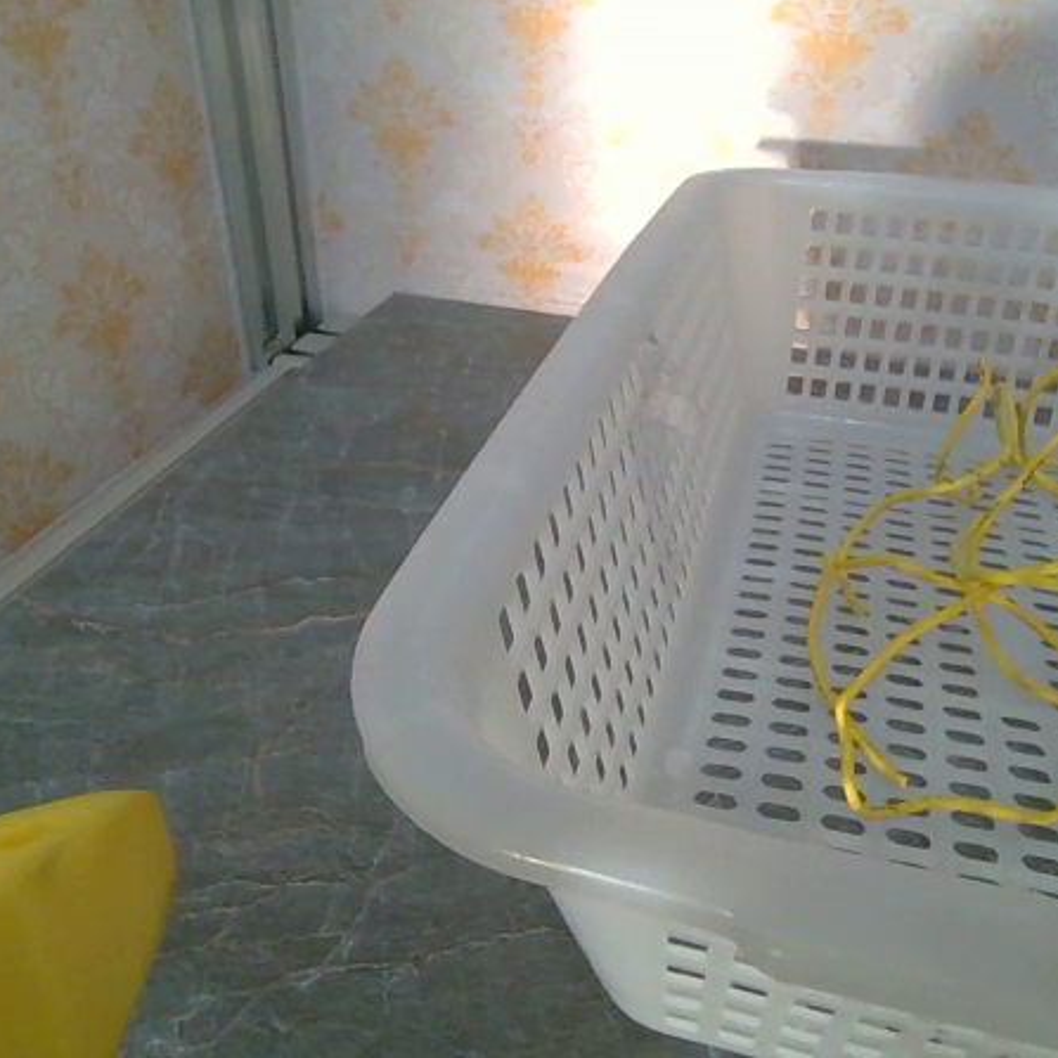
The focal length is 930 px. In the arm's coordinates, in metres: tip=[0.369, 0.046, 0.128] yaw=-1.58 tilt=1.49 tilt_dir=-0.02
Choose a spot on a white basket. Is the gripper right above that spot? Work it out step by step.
White basket: pixel (590, 708)
Going straight down, the gripper lands at: (611, 914)
Gap right in the picture ≈ -0.002 m
Gap up in the picture ≈ 0.086 m
Picture right, in the arm's axes = (cos(yaw), sin(yaw)) = (cos(-1.58), sin(-1.58)) = (-0.009, -1.000)
Picture up, in the arm's axes = (-sin(yaw), cos(yaw)) = (1.000, -0.009)
Move = gap right × picture right + gap up × picture up = -0.002 × (-0.009, -1.000) + 0.086 × (1.000, -0.009) = (0.086, 0.001) m
Target = tip + move = (0.369, 0.046) + (0.086, 0.001) = (0.455, 0.047) m
Length of the move = √(0.086² + 0.001²) = 0.086 m
Lined up (within 0.02 m)? 0.086 ≥ 0.02, so no
